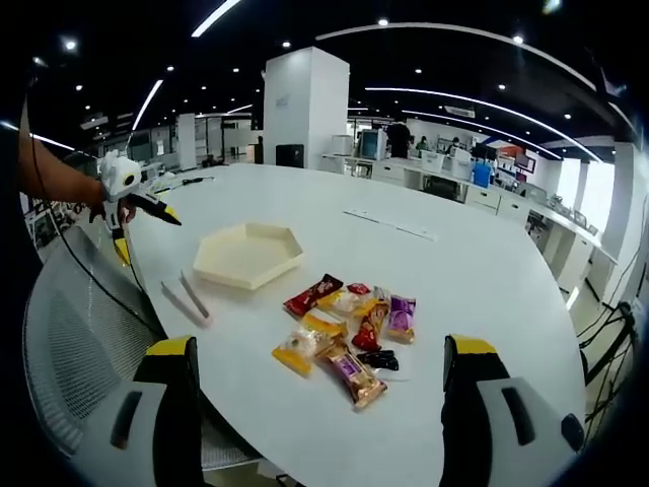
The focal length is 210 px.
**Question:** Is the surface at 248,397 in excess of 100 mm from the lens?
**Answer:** yes

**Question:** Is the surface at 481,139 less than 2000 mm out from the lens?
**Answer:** no

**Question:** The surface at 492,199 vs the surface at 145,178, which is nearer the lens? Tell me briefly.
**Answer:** Closer: the surface at 492,199

